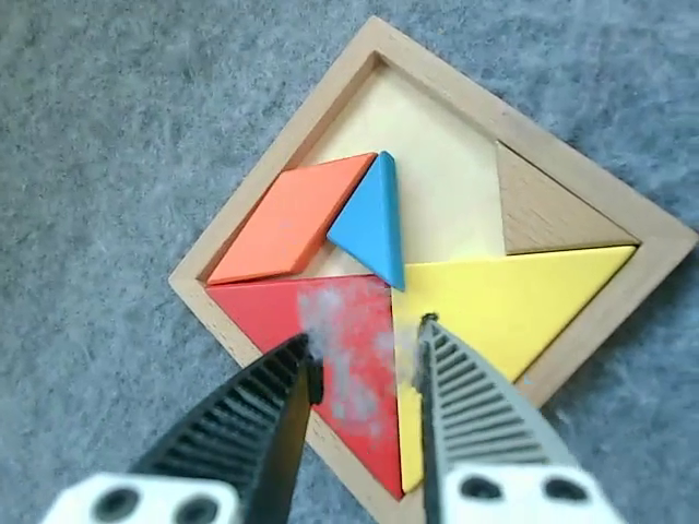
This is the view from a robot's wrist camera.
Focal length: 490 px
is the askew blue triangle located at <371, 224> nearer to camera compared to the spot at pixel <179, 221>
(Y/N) Y.
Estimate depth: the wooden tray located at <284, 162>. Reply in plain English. Roughly 171 mm from the viewpoint.
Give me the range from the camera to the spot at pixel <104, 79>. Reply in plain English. It's about 216 mm away.
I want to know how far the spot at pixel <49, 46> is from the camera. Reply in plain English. Roughly 230 mm from the viewpoint.
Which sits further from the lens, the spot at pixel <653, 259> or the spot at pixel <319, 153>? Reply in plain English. The spot at pixel <319, 153> is deeper.
